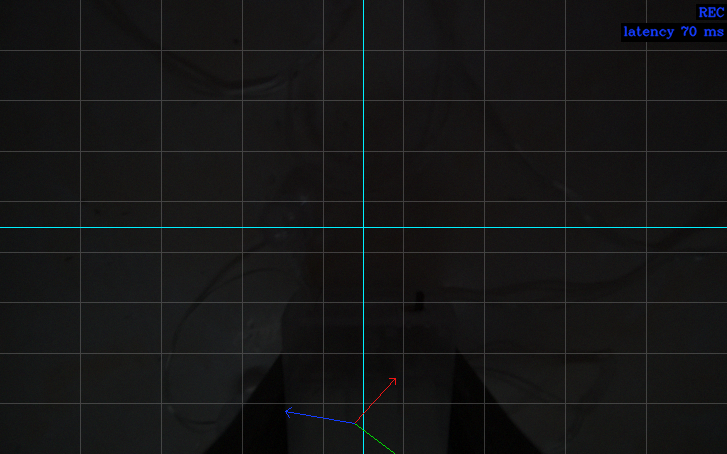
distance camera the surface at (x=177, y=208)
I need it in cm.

9.2

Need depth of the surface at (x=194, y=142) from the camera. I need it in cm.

8.6

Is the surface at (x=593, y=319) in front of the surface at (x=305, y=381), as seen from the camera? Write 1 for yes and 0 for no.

0

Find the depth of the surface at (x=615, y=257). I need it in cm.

9.2

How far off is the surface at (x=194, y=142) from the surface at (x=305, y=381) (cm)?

8.0

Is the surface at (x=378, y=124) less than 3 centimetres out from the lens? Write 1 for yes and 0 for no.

0

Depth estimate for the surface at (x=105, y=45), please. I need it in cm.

8.1

